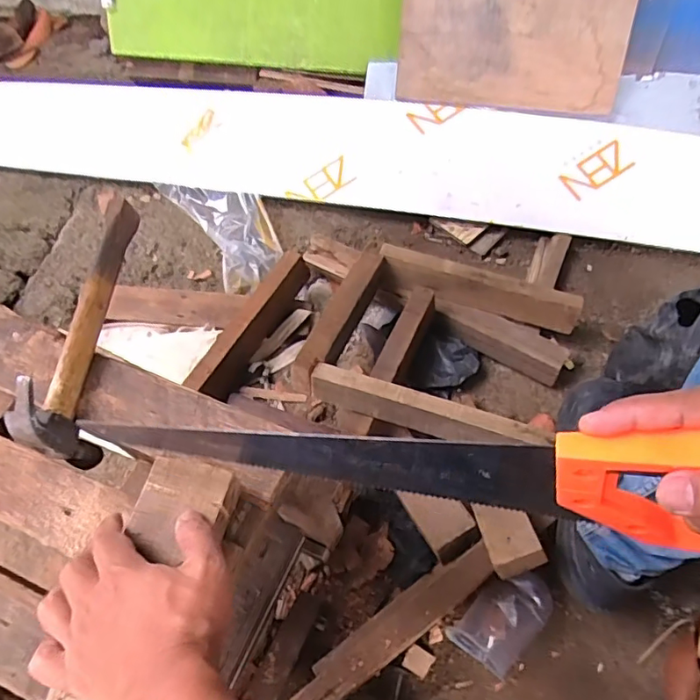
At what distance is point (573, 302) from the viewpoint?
0.838 meters

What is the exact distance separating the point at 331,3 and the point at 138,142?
18.24 inches

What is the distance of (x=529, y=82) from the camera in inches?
41.07

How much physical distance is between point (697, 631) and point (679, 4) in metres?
1.141

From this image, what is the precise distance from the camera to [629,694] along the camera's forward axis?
63.4cm

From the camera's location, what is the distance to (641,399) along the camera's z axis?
24.3cm

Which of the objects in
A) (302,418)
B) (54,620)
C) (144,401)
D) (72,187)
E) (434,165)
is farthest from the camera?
(72,187)

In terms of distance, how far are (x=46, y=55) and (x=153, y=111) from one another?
38.3 cm

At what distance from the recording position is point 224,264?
101.4 cm

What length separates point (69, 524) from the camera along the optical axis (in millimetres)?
413

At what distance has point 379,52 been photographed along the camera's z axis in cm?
113.4

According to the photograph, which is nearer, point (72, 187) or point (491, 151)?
point (491, 151)

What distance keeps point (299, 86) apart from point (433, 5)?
0.943ft

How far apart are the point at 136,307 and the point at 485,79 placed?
76.2cm

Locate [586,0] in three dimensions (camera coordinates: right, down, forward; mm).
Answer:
(430, -627, 1010)

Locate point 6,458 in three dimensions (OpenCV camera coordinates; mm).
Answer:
(-270, 88, 444)

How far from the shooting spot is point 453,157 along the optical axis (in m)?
1.037

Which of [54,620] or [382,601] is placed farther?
[382,601]

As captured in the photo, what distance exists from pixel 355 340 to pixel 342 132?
1.293ft

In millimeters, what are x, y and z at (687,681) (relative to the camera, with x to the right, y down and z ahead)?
(427, 421, 623)

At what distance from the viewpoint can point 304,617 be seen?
69.5 cm

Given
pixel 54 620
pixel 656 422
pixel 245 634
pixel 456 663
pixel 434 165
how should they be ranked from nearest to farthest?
pixel 656 422 < pixel 54 620 < pixel 245 634 < pixel 456 663 < pixel 434 165

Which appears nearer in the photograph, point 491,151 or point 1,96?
point 491,151
